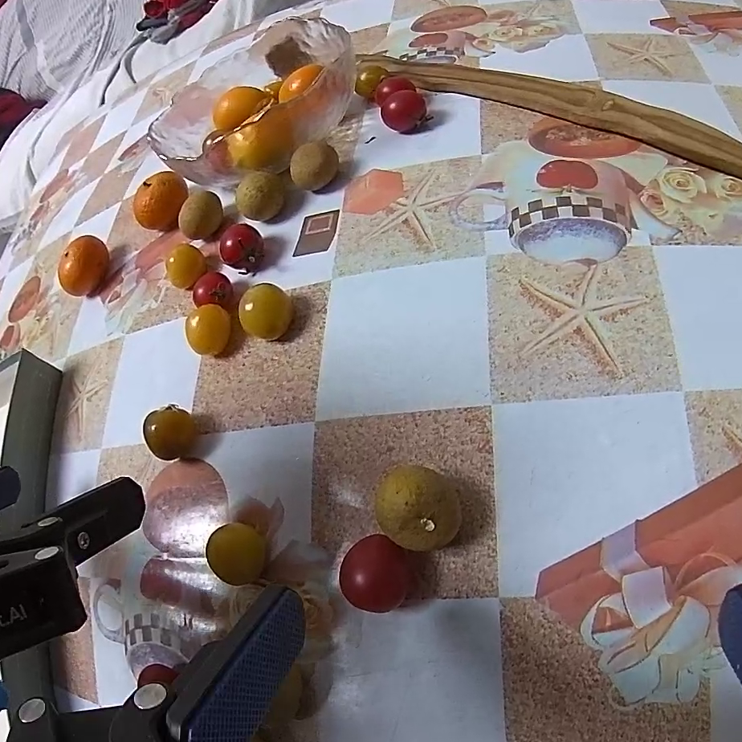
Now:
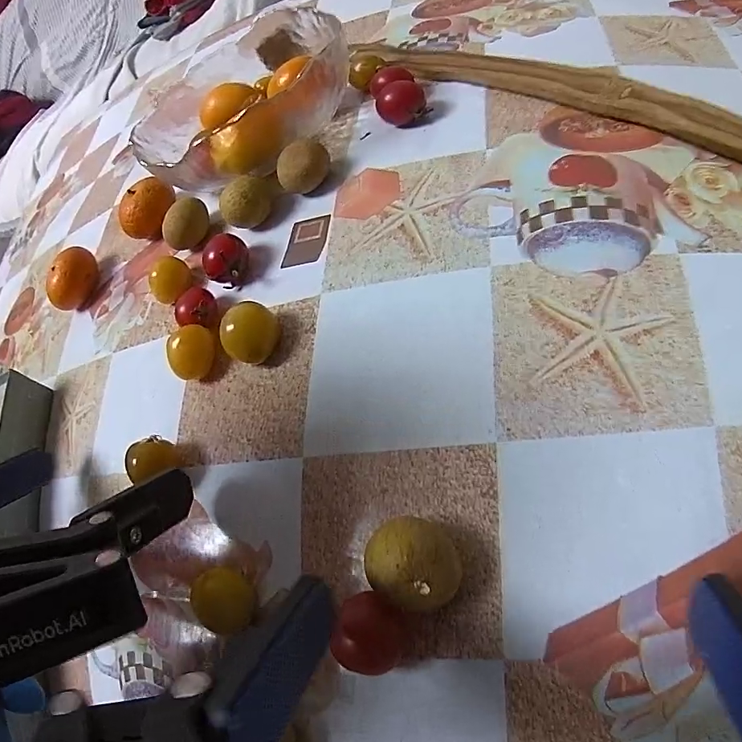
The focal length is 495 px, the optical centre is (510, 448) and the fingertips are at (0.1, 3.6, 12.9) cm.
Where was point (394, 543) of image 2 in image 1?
[404, 484]
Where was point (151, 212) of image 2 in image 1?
[165, 204]
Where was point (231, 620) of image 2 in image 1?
[245, 571]
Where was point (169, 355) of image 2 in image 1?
[187, 332]
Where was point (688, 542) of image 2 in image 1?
[663, 490]
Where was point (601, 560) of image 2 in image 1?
[586, 506]
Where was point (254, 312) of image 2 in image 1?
[271, 293]
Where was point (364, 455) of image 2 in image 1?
[373, 418]
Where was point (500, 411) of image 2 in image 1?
[495, 378]
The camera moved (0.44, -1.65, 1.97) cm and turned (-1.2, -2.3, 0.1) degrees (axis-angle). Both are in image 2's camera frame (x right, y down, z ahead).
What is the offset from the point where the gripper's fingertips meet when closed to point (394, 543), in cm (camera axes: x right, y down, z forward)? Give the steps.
Match in image 1: (404, 484)
Lens distortion: small
Without the rotation = (404, 484) rotated by (1.2, 2.3, -0.1) degrees = (425, 474)
Parallax in y = 474 - 543 = -69 px
Pixels from centre = 474 - 448 = 26 px
Depth = (focal length × move down - pixels from centre × move ahead) / parallax = (495 × (-1.65) - 26 × 1.97) / (-69) = (-816.75 - 51.22) / (-69) = -867.97 / (-69) = 12.6 cm
Right of the camera = (x - centre x) × depth / focal length = (394 - 510) × 12.6 / 495 = -3.0 cm
Down from the camera = (y - centre y) × depth / focal length = (543 - 448) × 12.6 / 495 = 2.4 cm
From the fingertips = (right, down, depth) - fingertips = (-3.0, 2.4, 12.6) - (0.1, 3.6, 12.9) = (-3.1, -1.2, -0.3) cm
Between the fingers? maybe
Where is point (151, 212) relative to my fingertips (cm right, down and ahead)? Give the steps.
Match in image 1: (165, 204)
Lens distortion: too large to triangulate
Depth by eye ≈ 18.9 cm
Right of the camera ≈ -19.1 cm
Down from the camera ≈ -12.6 cm
From the fingertips = (right, down, depth) - fingertips = (-19.1, -12.6, 18.9) - (0.1, 3.6, 12.9) = (-19.2, -16.2, 6.0) cm
Between the fingers? no
